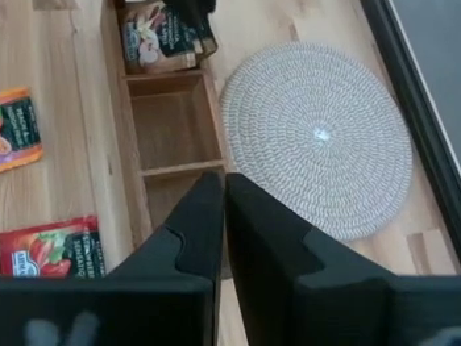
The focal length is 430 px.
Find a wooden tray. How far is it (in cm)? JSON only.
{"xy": [170, 134], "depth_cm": 36.9}
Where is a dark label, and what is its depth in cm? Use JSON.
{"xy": [17, 130], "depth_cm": 34.4}
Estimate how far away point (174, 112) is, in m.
0.376
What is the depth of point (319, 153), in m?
0.395
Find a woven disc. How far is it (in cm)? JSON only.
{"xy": [314, 121], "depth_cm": 40.5}
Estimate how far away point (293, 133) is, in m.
0.396
